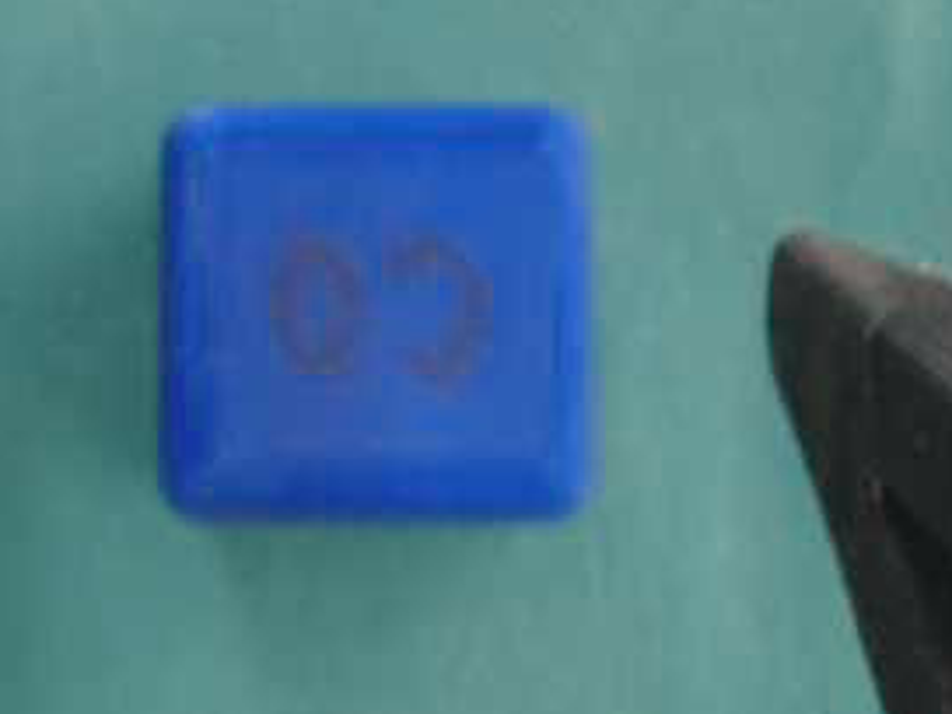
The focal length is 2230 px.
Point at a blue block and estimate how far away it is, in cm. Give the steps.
Pixel: (376, 337)
Edge pixels: (162, 311), (586, 311)
Span in the image = 586 - 162 = 424 px
Physical span: about 4.1 cm
Depth = focal length * physical span / span in the image = 2230 * 4.1 / 424 = 21.6 cm
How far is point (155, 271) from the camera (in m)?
0.259
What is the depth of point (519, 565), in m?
0.252
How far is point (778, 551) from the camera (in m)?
0.253
